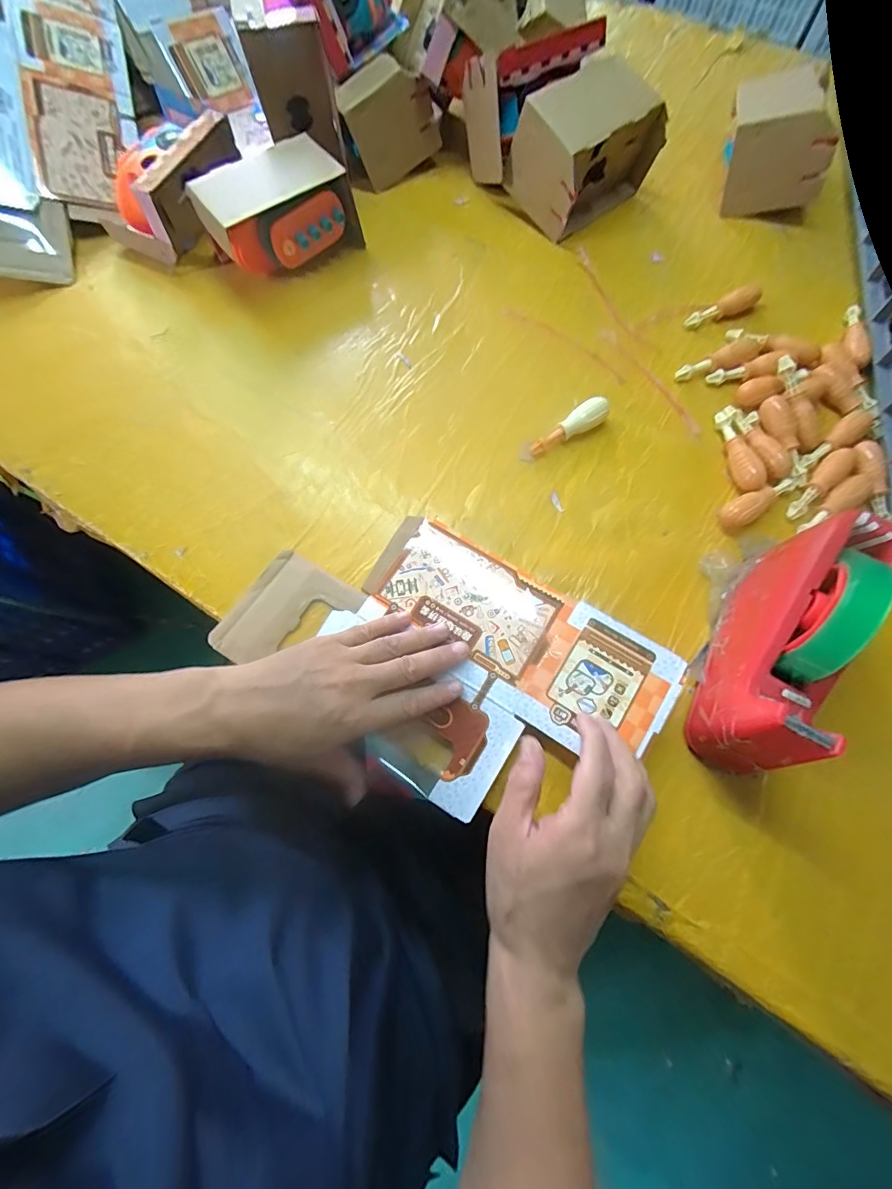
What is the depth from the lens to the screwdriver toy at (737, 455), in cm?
46.6
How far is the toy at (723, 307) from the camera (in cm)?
52.9
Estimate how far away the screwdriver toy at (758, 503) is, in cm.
44.4
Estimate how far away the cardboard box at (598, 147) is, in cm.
55.9
